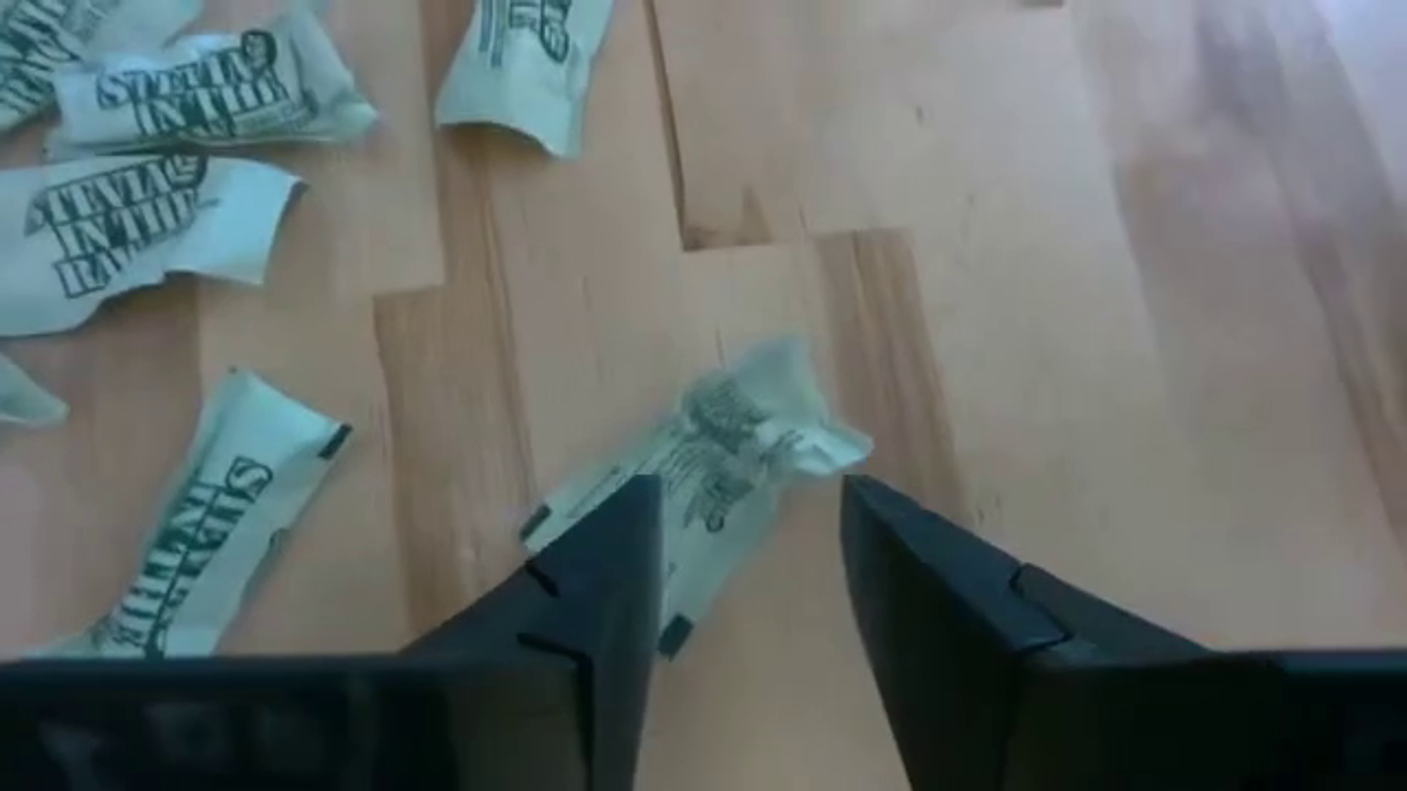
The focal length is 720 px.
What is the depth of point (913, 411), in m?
0.13
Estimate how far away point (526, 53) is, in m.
0.13
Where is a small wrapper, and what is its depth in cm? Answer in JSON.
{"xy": [256, 86], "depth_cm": 12.3}
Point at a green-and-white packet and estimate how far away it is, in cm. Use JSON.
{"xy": [519, 73], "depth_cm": 12.9}
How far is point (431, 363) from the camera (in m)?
0.13
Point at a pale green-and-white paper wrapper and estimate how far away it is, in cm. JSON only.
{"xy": [267, 449], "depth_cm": 11.7}
